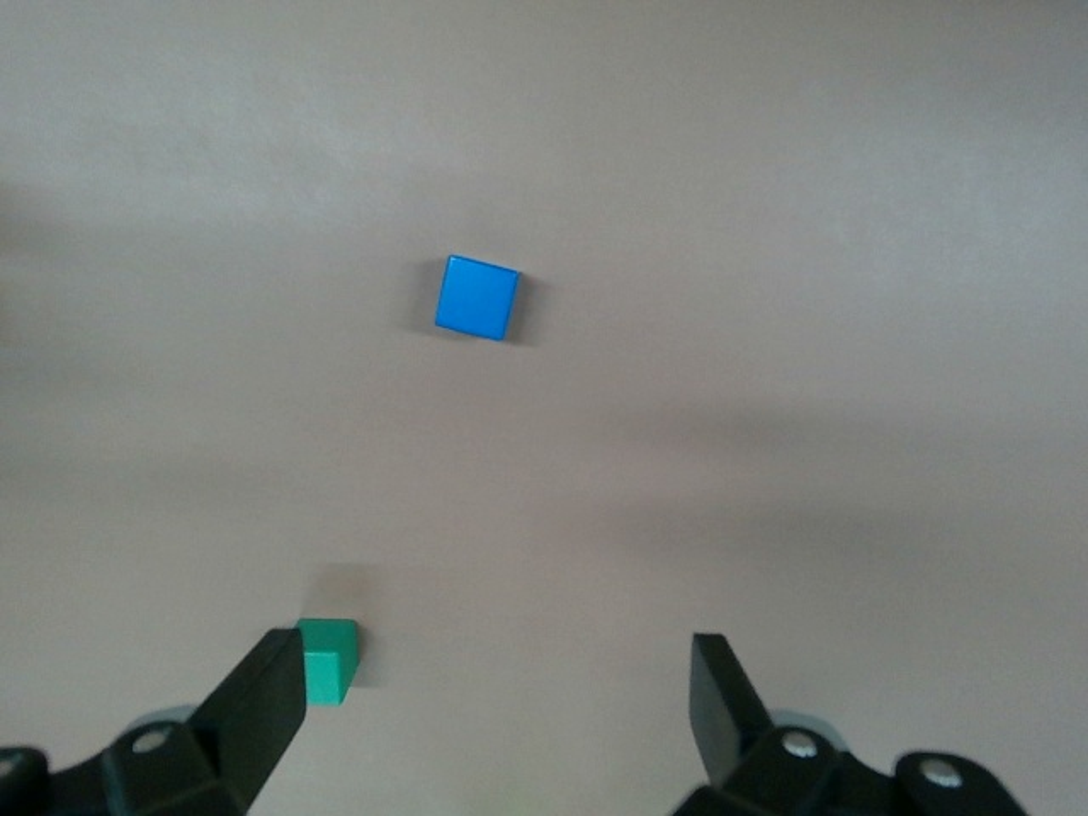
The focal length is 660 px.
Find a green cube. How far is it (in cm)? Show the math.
Position in the image: (330, 641)
Opposite edges: (328, 619), (328, 704)
Apparent size = 704 − 619 = 85 px
Real size ≈ 6.7 cm
Depth = focal length × real size / apparent size = 660 × 6.7 / 85 = 52.0 cm
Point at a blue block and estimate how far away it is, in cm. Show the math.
Position in the image: (478, 289)
Opposite edges: (442, 290), (512, 306)
Apparent size = √((512 − 442)² + (306 − 290)²) = 72 px
Real size ≈ 4.9 cm
Depth = focal length × real size / apparent size = 660 × 4.9 / 72 = 44.9 cm
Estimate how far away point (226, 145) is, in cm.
47.4
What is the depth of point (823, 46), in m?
0.466
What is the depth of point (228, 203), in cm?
48.3
